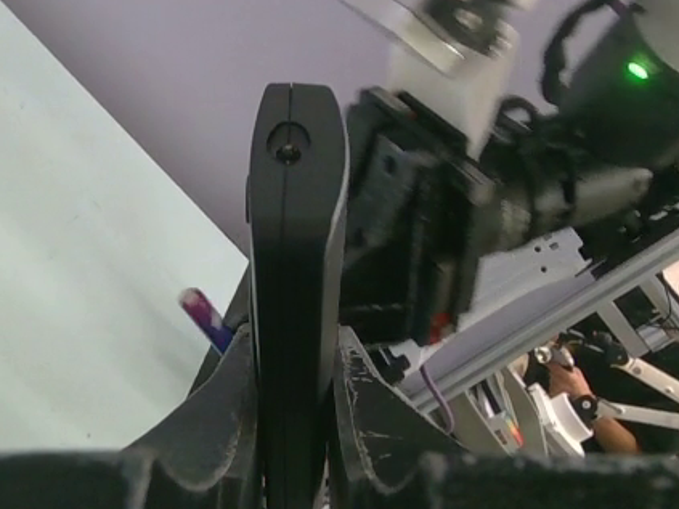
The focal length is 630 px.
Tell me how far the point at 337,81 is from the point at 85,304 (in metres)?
0.412

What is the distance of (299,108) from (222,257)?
0.667 meters

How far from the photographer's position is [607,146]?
267 millimetres

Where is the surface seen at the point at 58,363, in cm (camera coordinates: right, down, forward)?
(-20.2, 7.9, 44.2)

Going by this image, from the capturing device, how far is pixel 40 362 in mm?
429

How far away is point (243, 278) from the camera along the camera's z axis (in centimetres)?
74.1

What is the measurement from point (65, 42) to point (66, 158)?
0.245 meters

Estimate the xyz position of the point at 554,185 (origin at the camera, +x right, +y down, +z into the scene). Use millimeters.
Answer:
(95, -31, 282)

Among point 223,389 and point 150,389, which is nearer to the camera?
point 223,389

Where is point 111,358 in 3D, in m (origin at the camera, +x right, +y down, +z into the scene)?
(-0.181, 0.083, 0.489)

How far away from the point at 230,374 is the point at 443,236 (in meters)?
0.165

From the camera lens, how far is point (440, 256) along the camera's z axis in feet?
0.858

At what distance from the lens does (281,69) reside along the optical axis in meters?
0.757

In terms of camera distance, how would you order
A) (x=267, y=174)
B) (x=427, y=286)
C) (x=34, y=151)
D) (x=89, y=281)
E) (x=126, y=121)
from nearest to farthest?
(x=267, y=174) → (x=427, y=286) → (x=89, y=281) → (x=34, y=151) → (x=126, y=121)

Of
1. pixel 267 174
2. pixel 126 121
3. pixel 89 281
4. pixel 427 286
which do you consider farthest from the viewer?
pixel 126 121

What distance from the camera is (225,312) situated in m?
0.663

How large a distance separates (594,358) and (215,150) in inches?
40.90

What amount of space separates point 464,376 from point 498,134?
0.655m

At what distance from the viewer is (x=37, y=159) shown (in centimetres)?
56.1

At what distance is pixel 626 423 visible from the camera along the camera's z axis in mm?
1412

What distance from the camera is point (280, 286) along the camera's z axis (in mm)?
85

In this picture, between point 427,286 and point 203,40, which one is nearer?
point 427,286

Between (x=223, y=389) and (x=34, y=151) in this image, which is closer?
(x=223, y=389)
